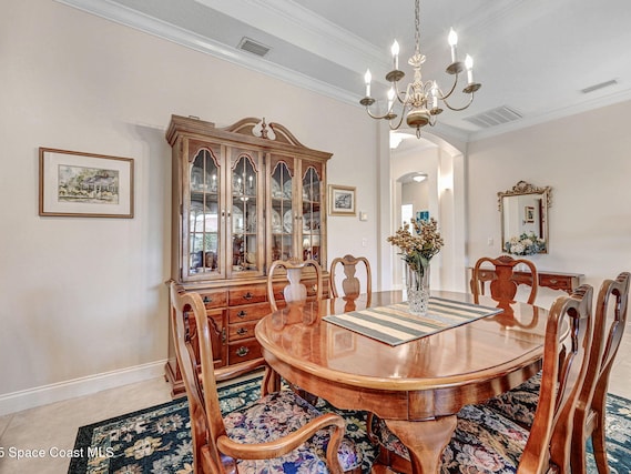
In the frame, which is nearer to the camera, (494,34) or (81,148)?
(81,148)

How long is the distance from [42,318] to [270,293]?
168cm

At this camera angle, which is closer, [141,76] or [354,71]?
[141,76]

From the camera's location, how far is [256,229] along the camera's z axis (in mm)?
2681

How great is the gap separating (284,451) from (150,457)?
1232 mm

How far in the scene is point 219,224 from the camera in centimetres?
247

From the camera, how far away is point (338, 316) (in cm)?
162

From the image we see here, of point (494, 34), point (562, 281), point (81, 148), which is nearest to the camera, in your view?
point (81, 148)

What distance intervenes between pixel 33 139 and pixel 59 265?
919mm

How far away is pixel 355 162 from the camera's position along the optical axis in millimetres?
3802

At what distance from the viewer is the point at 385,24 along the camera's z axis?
2837 mm

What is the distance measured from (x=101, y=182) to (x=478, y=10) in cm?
351

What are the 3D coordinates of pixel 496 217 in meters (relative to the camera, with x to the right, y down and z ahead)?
(2.94, -0.32, 4.75)

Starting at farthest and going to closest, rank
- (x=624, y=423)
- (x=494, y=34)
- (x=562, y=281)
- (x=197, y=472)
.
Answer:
1. (x=562, y=281)
2. (x=494, y=34)
3. (x=624, y=423)
4. (x=197, y=472)

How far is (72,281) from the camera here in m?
2.23

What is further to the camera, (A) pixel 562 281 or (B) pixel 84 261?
(A) pixel 562 281

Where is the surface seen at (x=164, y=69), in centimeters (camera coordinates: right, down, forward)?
(-132, -147, 259)

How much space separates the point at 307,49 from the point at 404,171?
4139 mm

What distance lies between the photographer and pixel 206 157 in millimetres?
2427

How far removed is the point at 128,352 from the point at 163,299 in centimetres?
48

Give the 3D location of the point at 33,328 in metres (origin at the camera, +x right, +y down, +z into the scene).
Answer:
(-2.00, 0.65, 2.11)

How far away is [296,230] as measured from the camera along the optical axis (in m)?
2.89

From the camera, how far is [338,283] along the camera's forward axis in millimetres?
3687
